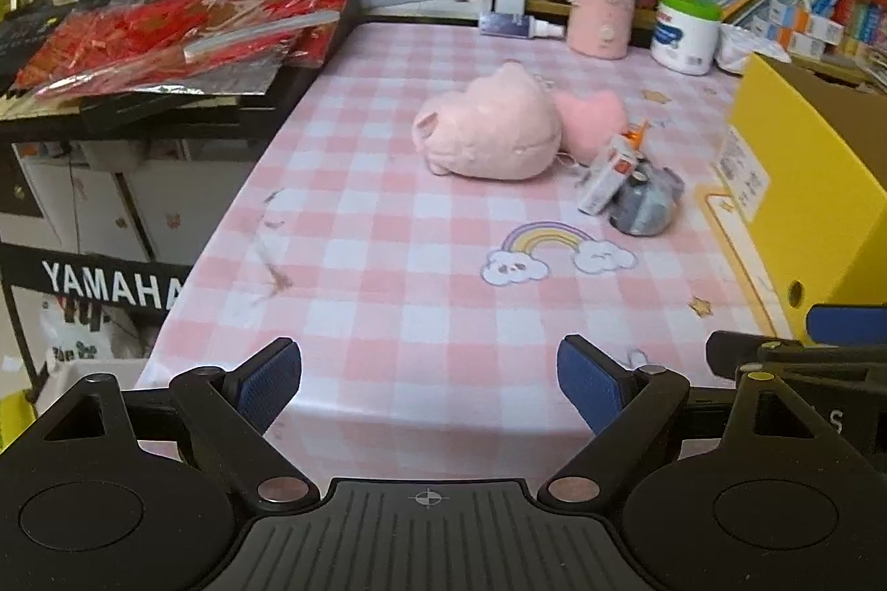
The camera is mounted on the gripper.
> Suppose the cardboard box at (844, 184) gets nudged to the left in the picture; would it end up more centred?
yes
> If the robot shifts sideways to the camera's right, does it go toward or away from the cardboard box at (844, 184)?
toward
